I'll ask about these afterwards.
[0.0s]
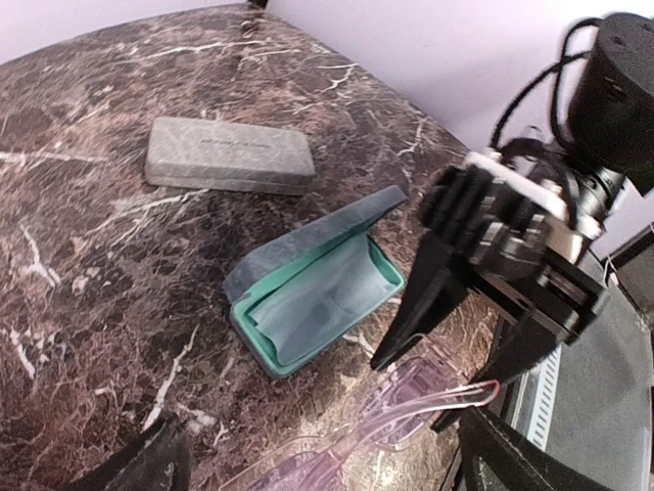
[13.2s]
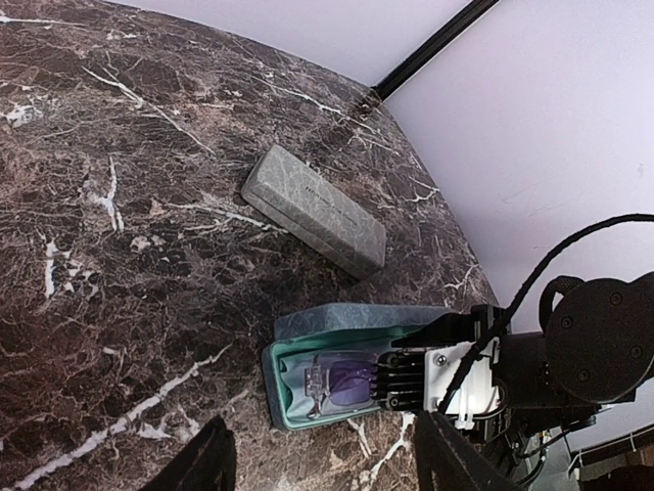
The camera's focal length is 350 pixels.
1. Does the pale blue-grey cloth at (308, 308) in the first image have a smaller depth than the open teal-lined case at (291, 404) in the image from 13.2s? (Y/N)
N
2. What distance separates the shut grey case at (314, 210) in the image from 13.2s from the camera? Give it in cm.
32.6
